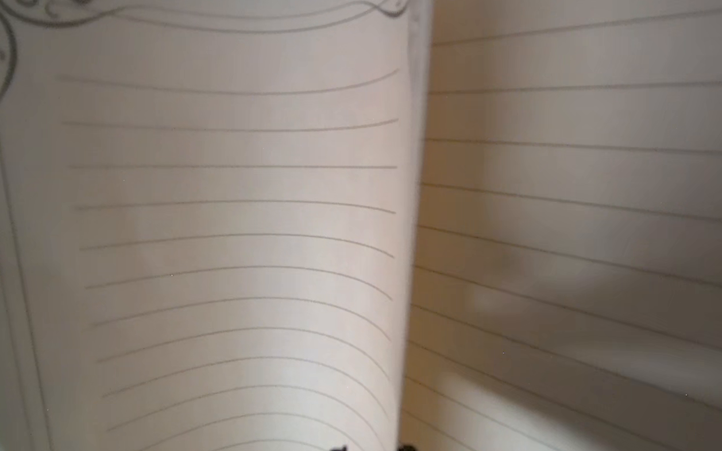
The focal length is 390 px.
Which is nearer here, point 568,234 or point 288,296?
point 568,234

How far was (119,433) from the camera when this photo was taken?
0.394 feet

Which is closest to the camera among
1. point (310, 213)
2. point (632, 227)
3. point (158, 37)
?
point (632, 227)

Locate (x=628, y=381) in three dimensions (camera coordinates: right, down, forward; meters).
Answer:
(0.062, 0.034, 0.087)

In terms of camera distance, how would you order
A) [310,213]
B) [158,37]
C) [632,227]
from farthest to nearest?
[310,213] → [158,37] → [632,227]

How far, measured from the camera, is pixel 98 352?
0.367 feet

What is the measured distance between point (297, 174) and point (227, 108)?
26 millimetres

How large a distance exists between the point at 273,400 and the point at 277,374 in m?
0.010

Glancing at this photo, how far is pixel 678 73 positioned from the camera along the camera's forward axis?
7.7 cm

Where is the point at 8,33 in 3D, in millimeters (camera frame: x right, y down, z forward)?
(-80, -41, 91)

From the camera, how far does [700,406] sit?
0.259ft

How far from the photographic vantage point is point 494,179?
0.332 feet

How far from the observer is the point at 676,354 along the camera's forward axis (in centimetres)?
8.1

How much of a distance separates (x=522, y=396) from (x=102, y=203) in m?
0.125

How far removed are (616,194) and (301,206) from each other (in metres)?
0.085

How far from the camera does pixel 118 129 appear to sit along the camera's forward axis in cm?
10.5

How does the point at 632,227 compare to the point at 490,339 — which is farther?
the point at 490,339

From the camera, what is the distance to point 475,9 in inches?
3.89

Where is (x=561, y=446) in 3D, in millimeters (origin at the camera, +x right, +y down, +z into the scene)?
(52, 53, 97)

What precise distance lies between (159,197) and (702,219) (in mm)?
132

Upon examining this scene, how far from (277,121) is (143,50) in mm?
37

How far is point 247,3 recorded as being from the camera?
11.0cm

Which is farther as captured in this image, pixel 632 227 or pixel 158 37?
pixel 158 37
